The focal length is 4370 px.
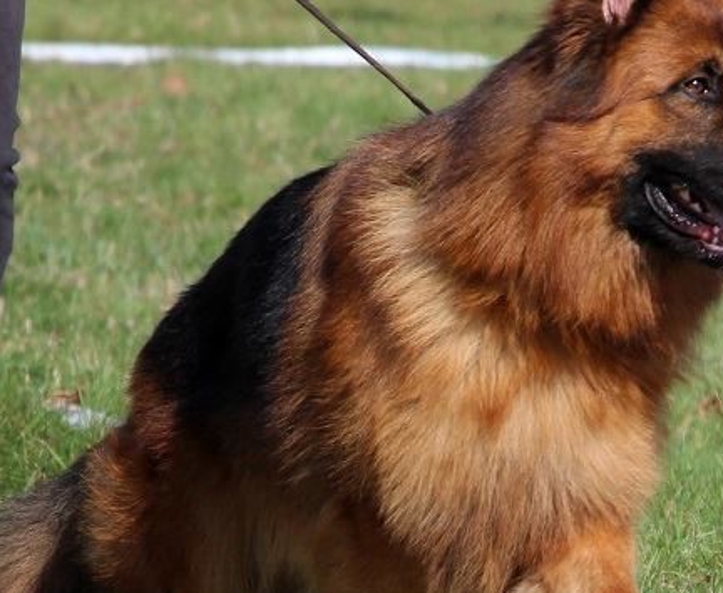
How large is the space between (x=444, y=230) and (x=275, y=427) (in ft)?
1.85

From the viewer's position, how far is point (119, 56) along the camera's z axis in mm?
26408

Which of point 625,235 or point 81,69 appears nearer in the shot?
point 625,235

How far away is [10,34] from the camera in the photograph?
35.1 ft

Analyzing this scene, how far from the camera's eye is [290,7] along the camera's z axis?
104 ft

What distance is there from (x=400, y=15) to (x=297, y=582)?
2195cm

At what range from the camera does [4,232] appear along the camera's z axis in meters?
11.0

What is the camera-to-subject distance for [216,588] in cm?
913

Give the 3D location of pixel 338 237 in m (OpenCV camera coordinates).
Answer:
(-0.04, -0.12, 8.69)

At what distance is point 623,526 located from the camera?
8328mm

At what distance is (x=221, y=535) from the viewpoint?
908 cm

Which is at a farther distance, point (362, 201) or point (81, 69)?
point (81, 69)

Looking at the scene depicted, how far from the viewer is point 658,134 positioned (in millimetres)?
8228

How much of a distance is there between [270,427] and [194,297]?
0.88 meters

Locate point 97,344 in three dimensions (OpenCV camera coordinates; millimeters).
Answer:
(-926, 168, 15342)

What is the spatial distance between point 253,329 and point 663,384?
869mm

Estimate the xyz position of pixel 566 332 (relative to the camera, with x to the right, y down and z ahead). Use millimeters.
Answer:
(389, 68, 8279)

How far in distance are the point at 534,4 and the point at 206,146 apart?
443 inches

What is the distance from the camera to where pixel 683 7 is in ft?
27.6

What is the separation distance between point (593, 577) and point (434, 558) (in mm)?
326
